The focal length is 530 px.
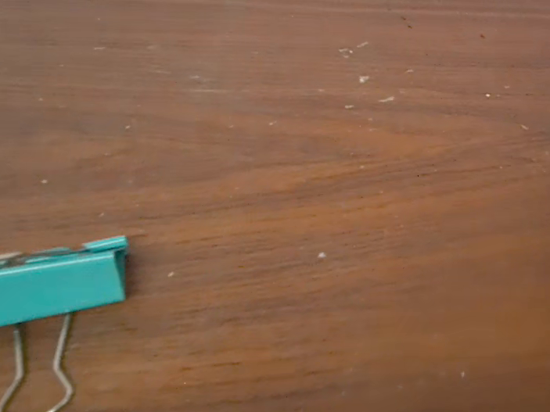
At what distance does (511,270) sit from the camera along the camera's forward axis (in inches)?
8.44

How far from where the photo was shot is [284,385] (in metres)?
0.196

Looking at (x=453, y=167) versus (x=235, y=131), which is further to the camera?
(x=235, y=131)

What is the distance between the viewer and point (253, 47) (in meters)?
0.344

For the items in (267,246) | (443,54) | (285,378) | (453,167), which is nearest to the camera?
(285,378)

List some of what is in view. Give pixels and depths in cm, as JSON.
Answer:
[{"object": "teal clip", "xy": [26, 291], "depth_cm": 22.2}]

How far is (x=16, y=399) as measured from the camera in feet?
0.678

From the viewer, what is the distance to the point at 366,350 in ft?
0.657

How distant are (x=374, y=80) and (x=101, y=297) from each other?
18.1cm

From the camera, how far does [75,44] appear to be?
35.2 centimetres

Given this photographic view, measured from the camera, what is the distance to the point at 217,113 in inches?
11.82

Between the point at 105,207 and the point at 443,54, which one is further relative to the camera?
the point at 443,54

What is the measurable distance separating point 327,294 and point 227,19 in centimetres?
21.8

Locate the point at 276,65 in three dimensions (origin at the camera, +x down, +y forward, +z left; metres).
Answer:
(-0.080, 0.331, -0.003)

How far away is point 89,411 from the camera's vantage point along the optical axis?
0.200 meters

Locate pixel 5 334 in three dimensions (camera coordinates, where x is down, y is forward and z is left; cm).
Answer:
(4.0, 22.4, 8.7)

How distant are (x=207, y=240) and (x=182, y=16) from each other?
0.609 feet

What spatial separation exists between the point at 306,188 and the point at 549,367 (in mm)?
132
